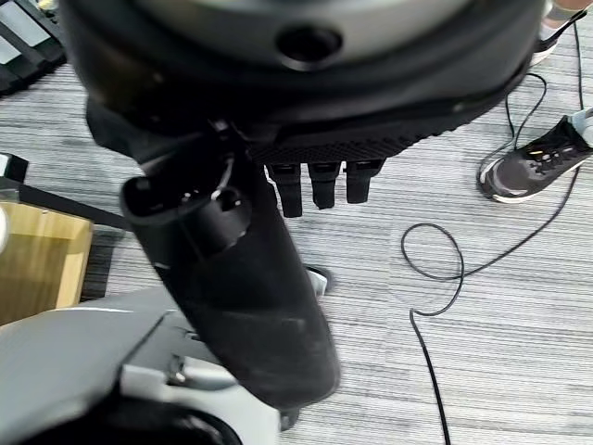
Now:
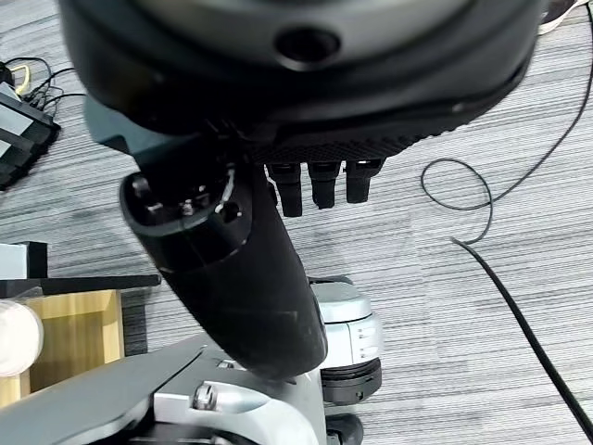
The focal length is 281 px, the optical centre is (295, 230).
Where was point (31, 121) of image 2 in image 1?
[47, 36]
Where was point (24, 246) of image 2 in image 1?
[5, 157]
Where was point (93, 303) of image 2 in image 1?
[63, 229]
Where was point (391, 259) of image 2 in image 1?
[364, 260]
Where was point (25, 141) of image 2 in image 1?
[36, 54]
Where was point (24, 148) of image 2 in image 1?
[32, 61]
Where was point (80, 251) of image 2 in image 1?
[61, 178]
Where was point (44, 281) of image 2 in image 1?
[22, 186]
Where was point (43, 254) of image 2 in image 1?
[22, 171]
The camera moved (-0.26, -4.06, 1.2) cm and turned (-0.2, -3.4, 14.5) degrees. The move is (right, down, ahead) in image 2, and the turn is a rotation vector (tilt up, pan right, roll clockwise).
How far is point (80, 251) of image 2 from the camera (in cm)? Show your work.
Same point in image 1: (61, 178)
Lens distortion: small
Corrected for the turn = (61, 178) rotated by (0.2, 3.4, -14.5) degrees = (82, 235)
Disparity in y = 235 - 251 = -16 px
Pixels from centre = 235 - 230 = 5 px
Depth = (focal length × move down - pixels from centre × move ahead) / disparity = (281 × (-4.06) - 5 × 1.2) / (-16) = (-1140.86 - 6) / (-16) = -1146.86 / (-16) = 71.7 cm
